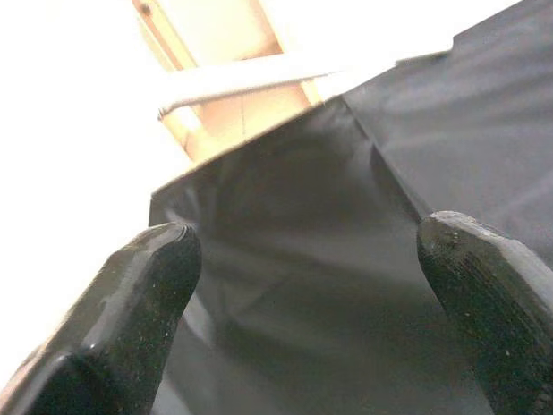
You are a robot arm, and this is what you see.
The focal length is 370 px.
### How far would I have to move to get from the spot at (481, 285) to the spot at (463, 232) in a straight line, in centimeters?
roughly 1.2 centimeters

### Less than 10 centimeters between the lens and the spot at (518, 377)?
yes

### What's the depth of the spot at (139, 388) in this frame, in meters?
roughly 0.065 meters

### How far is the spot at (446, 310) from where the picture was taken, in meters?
roughly 0.085 meters

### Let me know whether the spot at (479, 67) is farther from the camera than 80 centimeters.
no

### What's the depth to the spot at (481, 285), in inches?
roughly 2.8 inches

